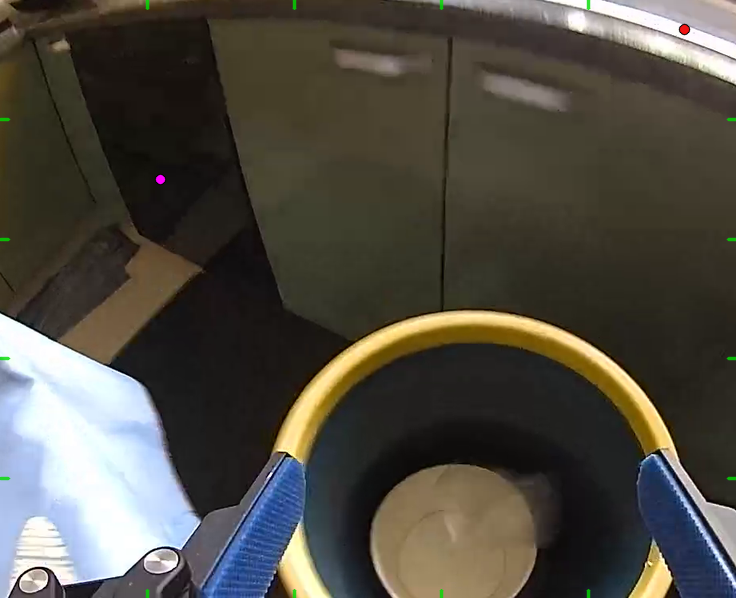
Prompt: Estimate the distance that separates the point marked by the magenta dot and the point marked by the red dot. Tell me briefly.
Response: ~104.7 cm

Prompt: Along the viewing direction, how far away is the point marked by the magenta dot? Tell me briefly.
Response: Its depth is about 105.2 cm.

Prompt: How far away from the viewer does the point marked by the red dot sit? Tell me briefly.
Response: Roughly 36.5 cm.

